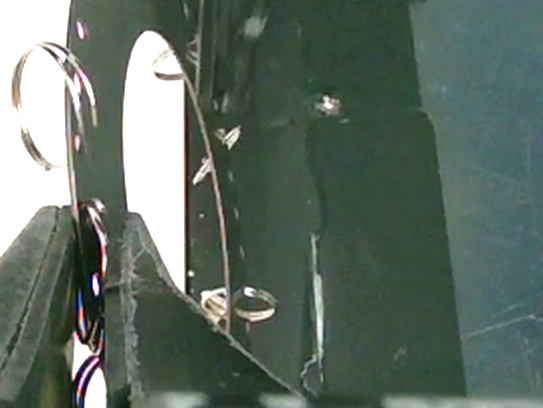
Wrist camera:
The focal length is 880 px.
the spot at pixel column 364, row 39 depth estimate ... 48.2 centimeters
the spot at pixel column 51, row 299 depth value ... 9.9 centimeters
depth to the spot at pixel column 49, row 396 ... 8.9 centimeters
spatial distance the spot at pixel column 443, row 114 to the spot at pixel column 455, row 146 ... 1.9 centimeters
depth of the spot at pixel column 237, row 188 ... 43.4 centimeters
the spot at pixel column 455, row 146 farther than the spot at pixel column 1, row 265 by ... 37.1 centimeters
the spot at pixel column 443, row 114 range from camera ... 48.4 centimeters
